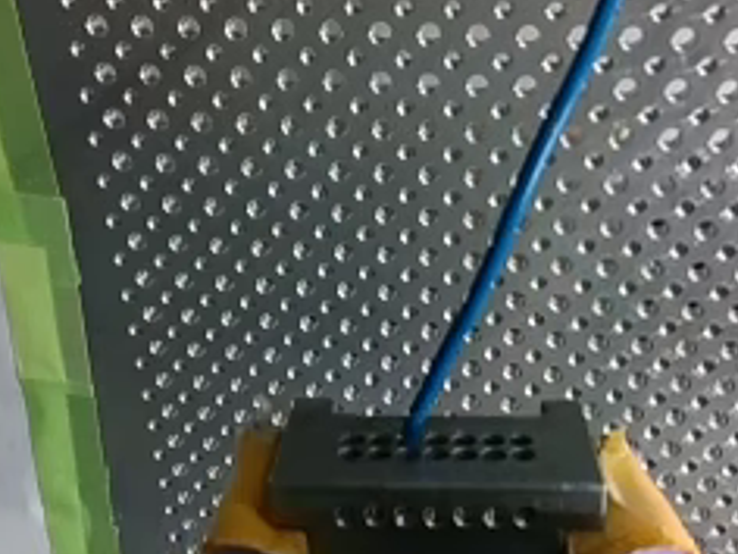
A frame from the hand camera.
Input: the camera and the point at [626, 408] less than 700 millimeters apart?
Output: Yes
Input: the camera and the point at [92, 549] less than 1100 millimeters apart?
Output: Yes
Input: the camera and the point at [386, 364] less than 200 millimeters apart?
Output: No
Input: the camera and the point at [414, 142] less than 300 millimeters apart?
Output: No
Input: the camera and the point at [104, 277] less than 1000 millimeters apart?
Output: Yes
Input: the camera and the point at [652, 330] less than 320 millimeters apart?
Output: No
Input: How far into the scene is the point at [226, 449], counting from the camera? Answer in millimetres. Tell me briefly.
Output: Somewhere near 509 millimeters.
